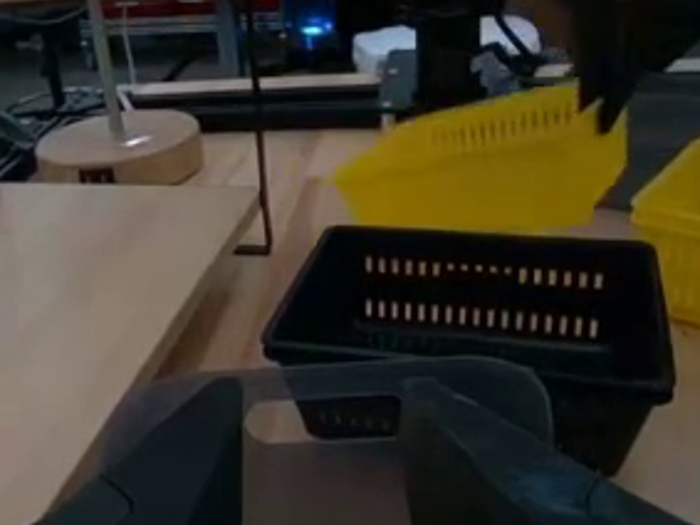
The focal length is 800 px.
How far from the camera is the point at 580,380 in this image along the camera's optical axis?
0.995 ft

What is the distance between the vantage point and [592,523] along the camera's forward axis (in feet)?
0.225

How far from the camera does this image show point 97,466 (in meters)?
0.300

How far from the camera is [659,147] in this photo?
549 millimetres

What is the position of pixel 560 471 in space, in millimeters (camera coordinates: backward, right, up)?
(-78, 20, -20)

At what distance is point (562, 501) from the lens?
0.237 feet

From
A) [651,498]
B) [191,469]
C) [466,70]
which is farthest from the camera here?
[466,70]

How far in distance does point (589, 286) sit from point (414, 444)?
31.5 centimetres

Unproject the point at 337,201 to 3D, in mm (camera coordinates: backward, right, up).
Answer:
(-608, -11, 45)

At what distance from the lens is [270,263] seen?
525 millimetres

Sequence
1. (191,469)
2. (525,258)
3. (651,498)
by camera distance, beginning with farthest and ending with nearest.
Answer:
(525,258), (651,498), (191,469)

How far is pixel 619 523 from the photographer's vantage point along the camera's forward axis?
0.069 metres

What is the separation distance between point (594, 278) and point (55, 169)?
41.2cm

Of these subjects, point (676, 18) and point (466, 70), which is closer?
point (676, 18)

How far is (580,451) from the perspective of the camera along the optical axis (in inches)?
12.95

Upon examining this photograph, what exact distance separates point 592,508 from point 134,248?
39.8 cm

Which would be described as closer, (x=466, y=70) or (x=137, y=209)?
(x=137, y=209)

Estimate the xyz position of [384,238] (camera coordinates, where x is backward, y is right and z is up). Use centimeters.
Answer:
(-41.6, 1.7, 1.2)

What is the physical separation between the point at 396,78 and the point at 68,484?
1.920 feet

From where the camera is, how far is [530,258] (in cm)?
40.1

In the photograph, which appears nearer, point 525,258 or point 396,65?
point 525,258

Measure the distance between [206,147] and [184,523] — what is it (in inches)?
27.53

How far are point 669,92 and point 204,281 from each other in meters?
0.378
